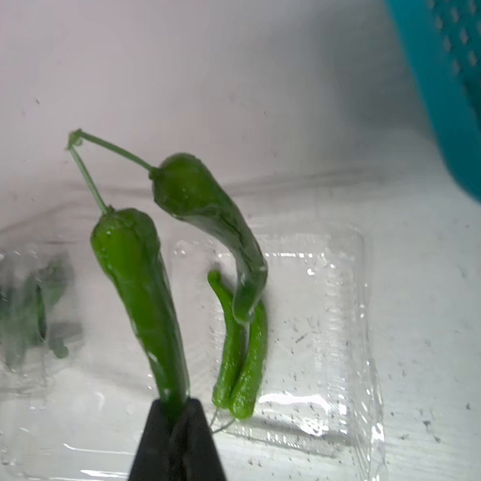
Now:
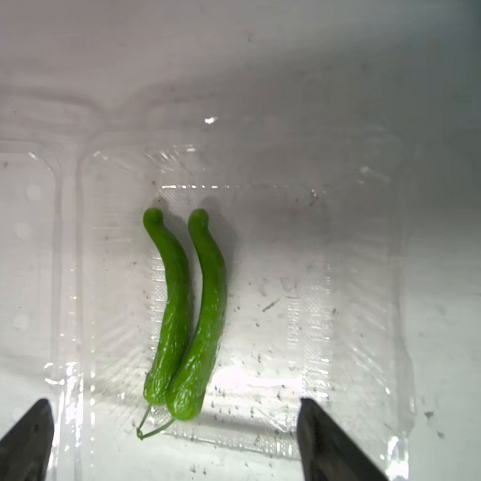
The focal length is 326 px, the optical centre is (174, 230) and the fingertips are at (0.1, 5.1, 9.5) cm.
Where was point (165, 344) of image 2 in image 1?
[225, 364]
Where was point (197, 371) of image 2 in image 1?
[248, 382]
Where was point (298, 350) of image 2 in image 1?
[323, 371]
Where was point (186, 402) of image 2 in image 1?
[242, 405]
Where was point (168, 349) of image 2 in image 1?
[228, 367]
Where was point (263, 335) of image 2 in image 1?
[297, 360]
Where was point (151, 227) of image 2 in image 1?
[213, 282]
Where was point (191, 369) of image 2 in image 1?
[244, 381]
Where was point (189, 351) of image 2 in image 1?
[243, 369]
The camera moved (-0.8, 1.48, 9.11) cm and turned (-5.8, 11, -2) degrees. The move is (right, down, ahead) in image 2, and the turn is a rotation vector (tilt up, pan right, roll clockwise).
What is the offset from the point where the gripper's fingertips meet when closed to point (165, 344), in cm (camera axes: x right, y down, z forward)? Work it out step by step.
In image 1: (225, 364)
Lens distortion: small, but non-square pixels can throw off triangulation
Estimated depth ≈ 17.2 cm
Right of the camera ≈ -0.5 cm
Down from the camera ≈ 5.6 cm
From the fingertips = (right, down, depth) - fingertips = (-0.5, 5.6, 17.2) - (0.1, 5.1, 9.5) = (-0.6, 0.5, 7.7) cm
Would closing now pinch that exact spot? no
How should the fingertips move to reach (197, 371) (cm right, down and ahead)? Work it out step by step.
In image 1: (248, 382)
Lens distortion: small, but non-square pixels can throw off triangulation
Estimated depth ≈ 16.6 cm
Right of the camera ≈ 1.2 cm
Down from the camera ≈ 6.7 cm
From the fingertips = (right, down, depth) - fingertips = (1.2, 6.7, 16.6) - (0.1, 5.1, 9.5) = (1.1, 1.6, 7.1) cm
Would closing now pinch that exact spot? no
